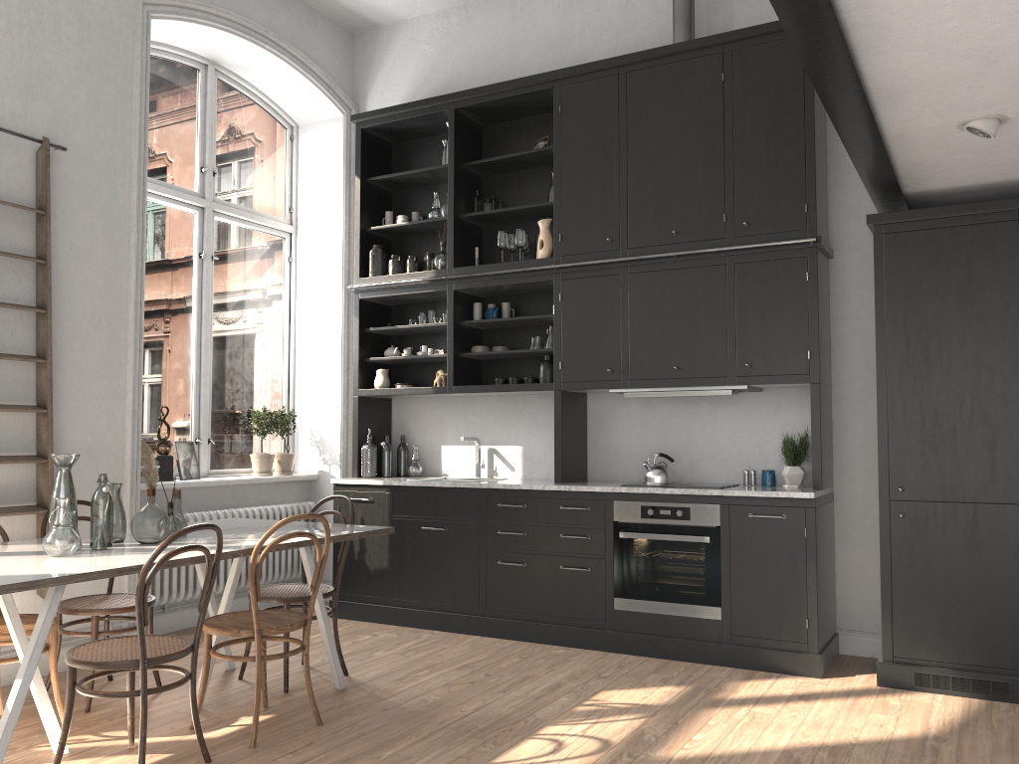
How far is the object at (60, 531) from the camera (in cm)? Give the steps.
Opposite edges: (61, 497), (61, 556)
Actual size ≈ 22.6 cm
Size in pixels = 556 − 497 = 59 px
Focal length ≈ 880 px
Depth = focal length × actual size / size in pixels = 880 × 22.6 / 59 = 337.1 cm
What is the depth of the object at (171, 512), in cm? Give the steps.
Opposite edges: (161, 477), (170, 533)
Actual size ≈ 25.5 cm
Size in pixels = √((170 − 161)² + (533 − 477)²) = 57 px
Depth = focal length × actual size / size in pixels = 880 × 25.5 / 57 = 393.7 cm
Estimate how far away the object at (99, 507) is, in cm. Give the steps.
Opposite edges: (102, 473), (101, 549)
Actual size ≈ 31.7 cm
Size in pixels = √((102 − 101)² + (549 − 473)²) = 76 px
Depth = focal length × actual size / size in pixels = 880 × 31.7 / 76 = 367.1 cm
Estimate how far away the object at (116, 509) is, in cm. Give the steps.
Opposite edges: (116, 482), (119, 543)
Actual size ≈ 26.3 cm
Size in pixels = √((119 − 116)² + (543 − 482)²) = 61 px
Depth = focal length × actual size / size in pixels = 880 × 26.3 / 61 = 379.4 cm
